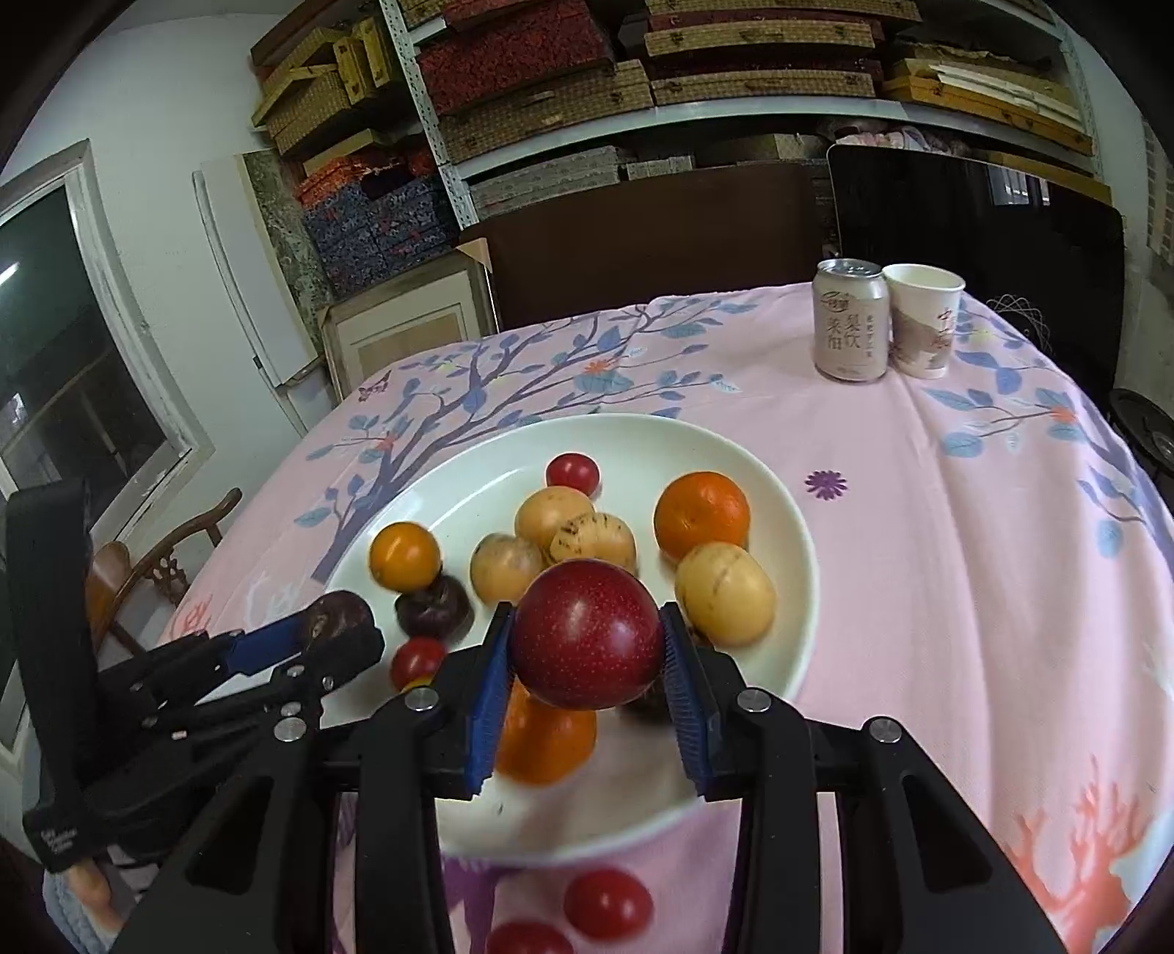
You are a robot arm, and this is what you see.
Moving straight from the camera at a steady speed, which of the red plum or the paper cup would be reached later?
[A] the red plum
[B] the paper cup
[B]
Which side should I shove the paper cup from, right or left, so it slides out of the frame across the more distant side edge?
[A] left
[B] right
[B]
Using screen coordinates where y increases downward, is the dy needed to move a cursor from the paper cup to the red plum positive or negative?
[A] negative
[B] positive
[B]
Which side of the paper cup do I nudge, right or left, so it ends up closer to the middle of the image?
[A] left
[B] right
[B]
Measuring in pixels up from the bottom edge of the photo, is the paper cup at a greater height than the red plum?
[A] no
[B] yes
[B]
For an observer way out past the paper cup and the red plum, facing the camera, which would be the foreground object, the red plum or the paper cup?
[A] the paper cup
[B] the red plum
[A]
